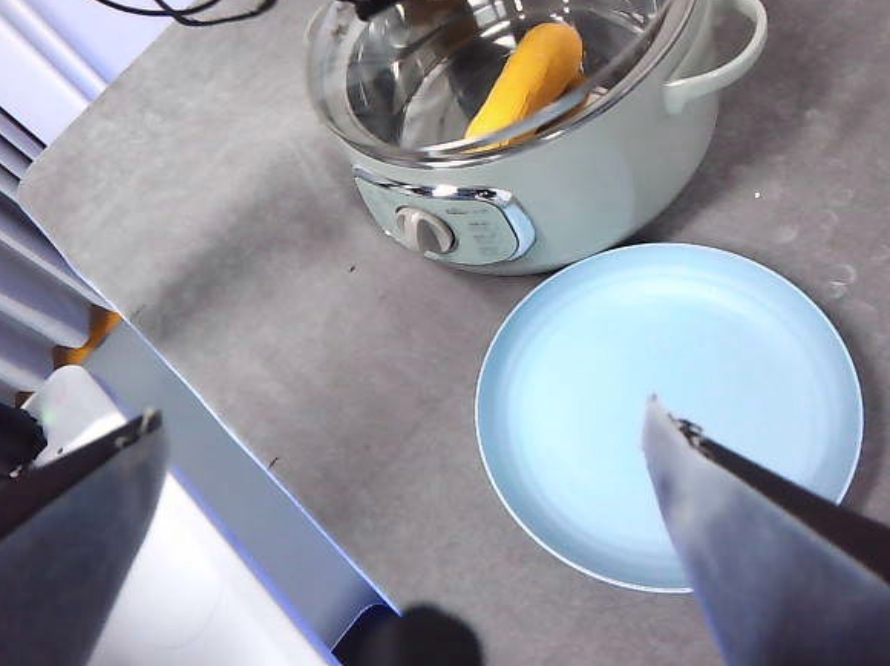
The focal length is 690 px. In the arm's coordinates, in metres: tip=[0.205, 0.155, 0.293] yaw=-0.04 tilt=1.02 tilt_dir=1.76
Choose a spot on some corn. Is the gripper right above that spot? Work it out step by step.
Corn: pixel (526, 77)
Going straight down, the gripper lands at: (592, 650)
Gap right in the image ≈ 0.014 m (measured parallel to the ground, though from here the point appears left of the landing spot)
Gap up in the image ≈ 0.323 m
Image right, in the arm's axes = (cos(yaw), sin(yaw)) = (cos(-0.04), sin(-0.04)) = (0.999, -0.040)
Image up, in the arm's axes = (-sin(yaw), cos(yaw)) = (0.040, 0.999)
Move = gap right × image right + gap up × image up = 0.014 × (0.999, -0.040) + 0.323 × (0.040, 0.999) = (0.027, 0.322) m
New position = tip + move = (0.205, 0.155) + (0.027, 0.322) = (0.232, 0.477) m
Length of the move = √(0.027² + 0.322²) = 0.323 m
Lined up (within 0.02 m)? 0.323 ≥ 0.02, so no
